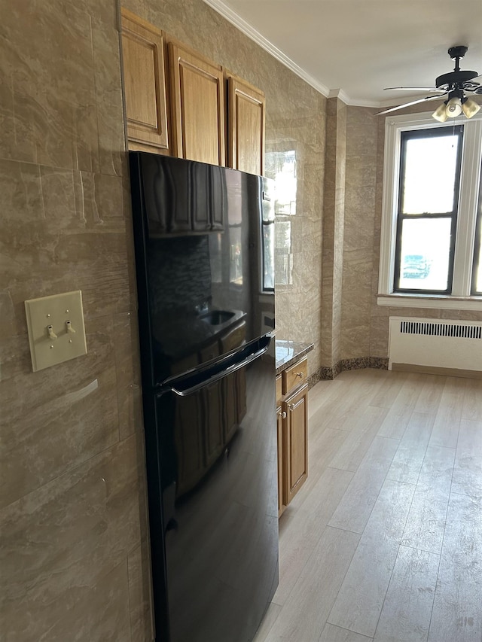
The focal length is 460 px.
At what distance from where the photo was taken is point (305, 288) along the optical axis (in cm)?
426

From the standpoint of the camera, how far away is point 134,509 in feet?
3.63

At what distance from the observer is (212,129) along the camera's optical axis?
1991mm

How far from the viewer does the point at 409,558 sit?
2211mm

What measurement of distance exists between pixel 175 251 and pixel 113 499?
601mm

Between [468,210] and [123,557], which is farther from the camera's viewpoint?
[468,210]

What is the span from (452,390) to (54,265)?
173 inches

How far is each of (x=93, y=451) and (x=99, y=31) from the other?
85 cm

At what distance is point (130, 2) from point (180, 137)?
806 mm

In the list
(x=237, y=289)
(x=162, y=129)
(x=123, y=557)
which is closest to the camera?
(x=123, y=557)

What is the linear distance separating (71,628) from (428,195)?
493 centimetres

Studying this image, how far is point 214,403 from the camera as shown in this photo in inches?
53.6

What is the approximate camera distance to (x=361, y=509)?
8.53ft

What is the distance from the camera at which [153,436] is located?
113 cm

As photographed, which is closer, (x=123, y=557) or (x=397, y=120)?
(x=123, y=557)

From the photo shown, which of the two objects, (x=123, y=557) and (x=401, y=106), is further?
(x=401, y=106)

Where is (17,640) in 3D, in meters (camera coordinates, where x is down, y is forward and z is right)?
(0.57, 0.81, -0.39)

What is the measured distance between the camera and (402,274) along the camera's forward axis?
200 inches

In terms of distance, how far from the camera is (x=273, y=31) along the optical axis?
3.03m

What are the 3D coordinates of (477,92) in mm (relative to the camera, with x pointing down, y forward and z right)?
(-1587, 3164, 1637)

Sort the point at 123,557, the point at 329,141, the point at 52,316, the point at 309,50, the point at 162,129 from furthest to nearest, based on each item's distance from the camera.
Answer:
the point at 329,141 > the point at 309,50 > the point at 162,129 > the point at 123,557 > the point at 52,316

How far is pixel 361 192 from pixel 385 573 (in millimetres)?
3784

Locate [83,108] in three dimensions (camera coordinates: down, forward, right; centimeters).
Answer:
(-41, 88, -30)
